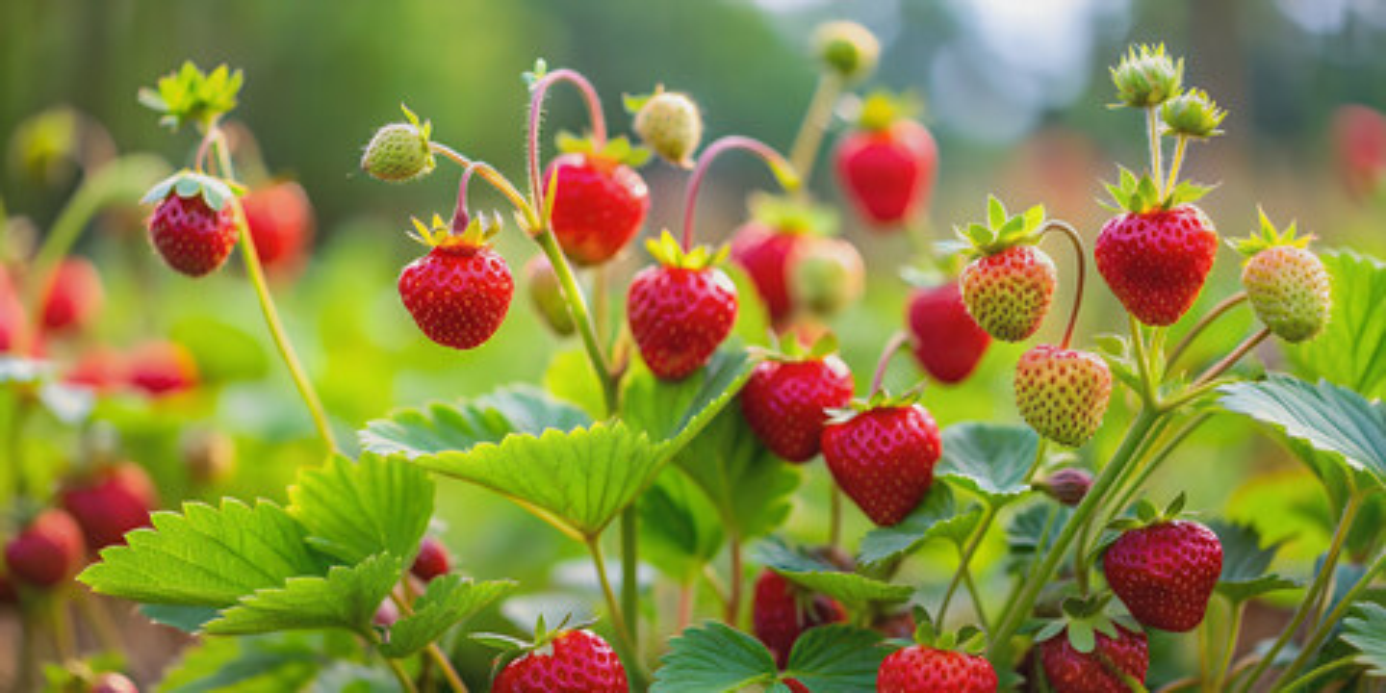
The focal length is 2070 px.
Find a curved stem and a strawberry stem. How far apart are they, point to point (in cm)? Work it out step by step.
Curved stem: pixel (269, 304), depth ~ 44.0 cm
Strawberry stem: pixel (1081, 272), depth ~ 40.3 cm
Offset in the image plane ~ 16.6 cm
Depth offset = 44.0 - 40.3 = 3.7 cm
Total distance = sqrt(offset in the image plane**2 + depth offset**2) = sqrt(16.6**2 + 3.7**2) = 17.0 cm
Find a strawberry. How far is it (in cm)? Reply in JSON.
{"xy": [680, 310], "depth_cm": 43.1}
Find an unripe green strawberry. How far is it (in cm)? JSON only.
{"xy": [1009, 272], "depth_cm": 39.1}
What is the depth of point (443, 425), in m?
0.442
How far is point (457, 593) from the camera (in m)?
0.405
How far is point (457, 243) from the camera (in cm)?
40.5
